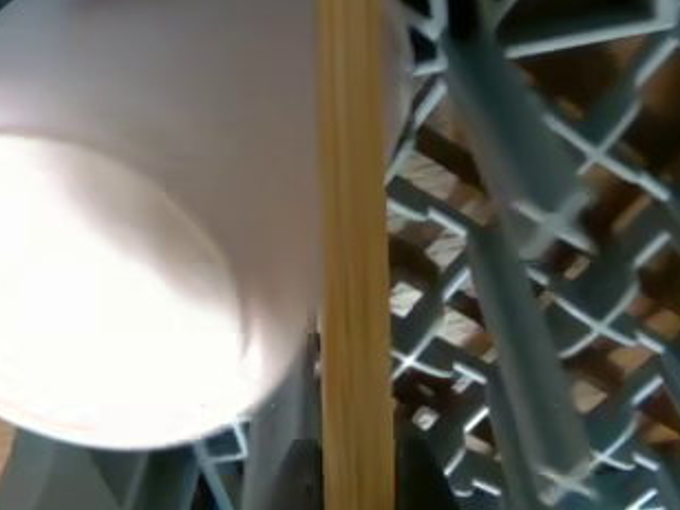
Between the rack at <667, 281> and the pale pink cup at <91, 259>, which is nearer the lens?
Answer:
The pale pink cup
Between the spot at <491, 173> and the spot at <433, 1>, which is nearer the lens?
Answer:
The spot at <491, 173>
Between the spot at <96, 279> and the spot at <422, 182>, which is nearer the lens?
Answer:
The spot at <96, 279>
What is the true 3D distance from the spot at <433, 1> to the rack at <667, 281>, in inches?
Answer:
5 inches
